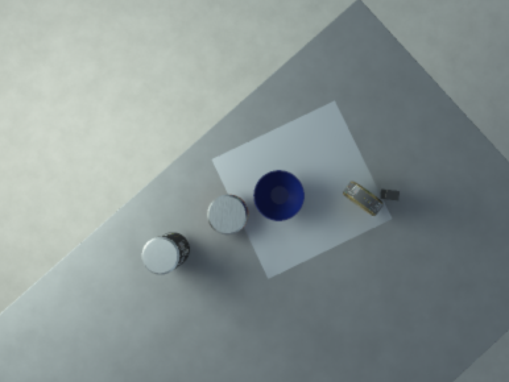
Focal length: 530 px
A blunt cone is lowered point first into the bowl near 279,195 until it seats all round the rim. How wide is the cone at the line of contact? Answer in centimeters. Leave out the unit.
10

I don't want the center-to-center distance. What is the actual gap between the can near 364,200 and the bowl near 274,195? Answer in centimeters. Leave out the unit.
8

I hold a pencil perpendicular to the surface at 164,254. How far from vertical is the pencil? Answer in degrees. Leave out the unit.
0

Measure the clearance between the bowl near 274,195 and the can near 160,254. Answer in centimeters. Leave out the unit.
17

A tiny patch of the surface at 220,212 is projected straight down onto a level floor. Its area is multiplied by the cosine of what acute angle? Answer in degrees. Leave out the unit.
0

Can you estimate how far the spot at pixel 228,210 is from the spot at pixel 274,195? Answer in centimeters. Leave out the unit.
11

